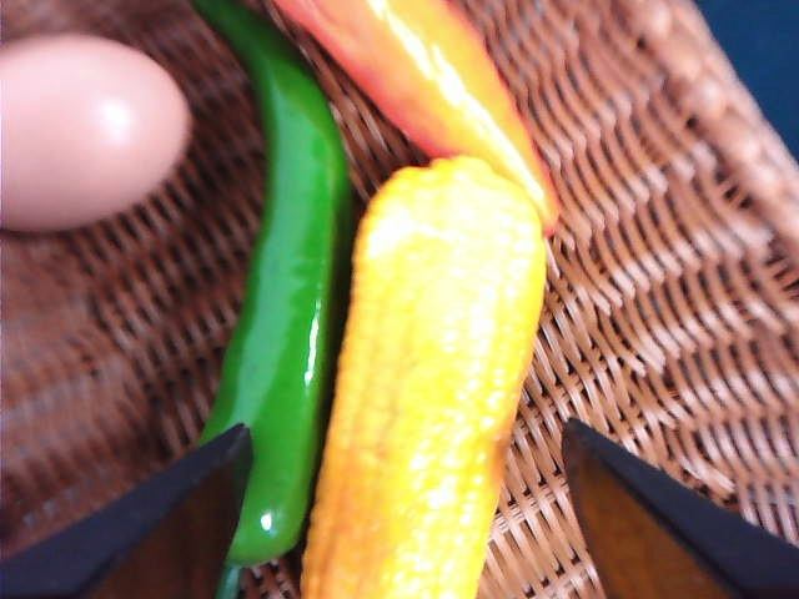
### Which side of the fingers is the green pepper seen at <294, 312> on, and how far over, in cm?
2.9 centimetres to the left

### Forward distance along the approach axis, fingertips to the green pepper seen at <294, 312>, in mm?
24 millimetres

